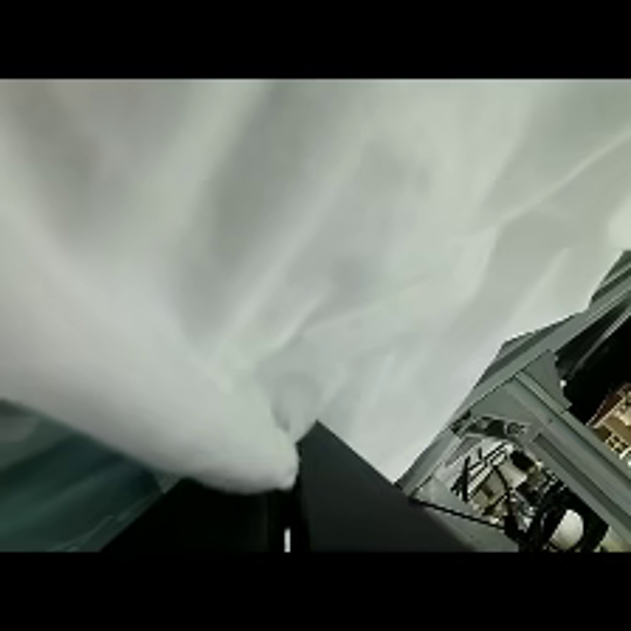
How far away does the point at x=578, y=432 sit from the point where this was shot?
approx. 394 mm
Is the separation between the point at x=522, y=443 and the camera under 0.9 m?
yes
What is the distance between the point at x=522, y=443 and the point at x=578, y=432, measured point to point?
approx. 32 mm
